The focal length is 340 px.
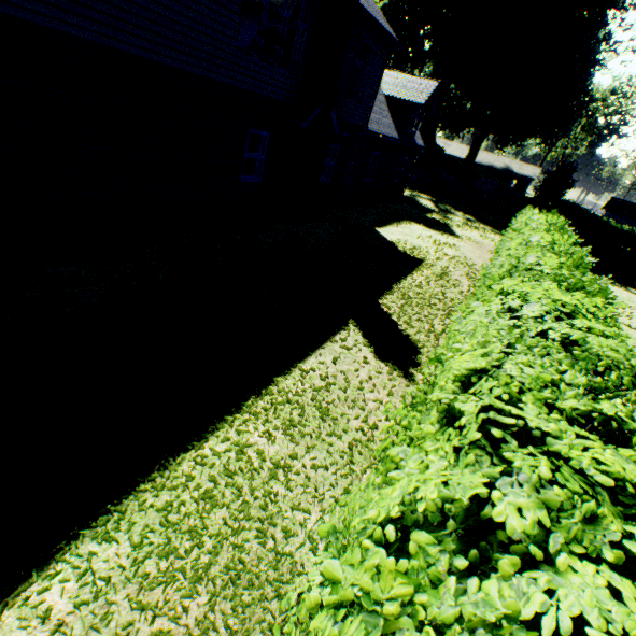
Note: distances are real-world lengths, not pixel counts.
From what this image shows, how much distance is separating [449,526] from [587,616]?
1.95 ft

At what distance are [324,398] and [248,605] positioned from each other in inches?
108

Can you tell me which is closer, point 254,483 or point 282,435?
point 254,483

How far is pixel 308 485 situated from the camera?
4.10m

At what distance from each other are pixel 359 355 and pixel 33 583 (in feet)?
16.9

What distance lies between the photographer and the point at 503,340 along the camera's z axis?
359 centimetres

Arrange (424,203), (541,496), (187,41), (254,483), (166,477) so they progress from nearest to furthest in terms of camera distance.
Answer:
(541,496) < (166,477) < (254,483) < (187,41) < (424,203)

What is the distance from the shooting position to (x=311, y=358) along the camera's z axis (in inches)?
245

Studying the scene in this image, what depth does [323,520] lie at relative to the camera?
12.5ft

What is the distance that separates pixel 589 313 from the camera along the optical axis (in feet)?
19.0

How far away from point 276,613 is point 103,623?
4.47 ft

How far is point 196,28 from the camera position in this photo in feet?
25.0

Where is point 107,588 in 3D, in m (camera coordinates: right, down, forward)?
(-1.76, 2.25, 2.90)

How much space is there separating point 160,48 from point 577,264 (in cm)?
1036

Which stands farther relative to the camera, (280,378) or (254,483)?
(280,378)

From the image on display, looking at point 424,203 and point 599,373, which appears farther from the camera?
point 424,203

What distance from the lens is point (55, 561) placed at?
117 inches

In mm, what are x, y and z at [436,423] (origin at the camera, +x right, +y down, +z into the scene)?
(1233, 1099, 3625)

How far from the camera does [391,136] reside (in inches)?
737

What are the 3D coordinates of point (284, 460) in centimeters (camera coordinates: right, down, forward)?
(-42, 177, 432)

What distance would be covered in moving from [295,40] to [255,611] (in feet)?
77.8

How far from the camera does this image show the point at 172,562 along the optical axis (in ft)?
10.2

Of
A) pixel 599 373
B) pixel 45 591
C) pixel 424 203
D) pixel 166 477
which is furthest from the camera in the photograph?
pixel 424 203
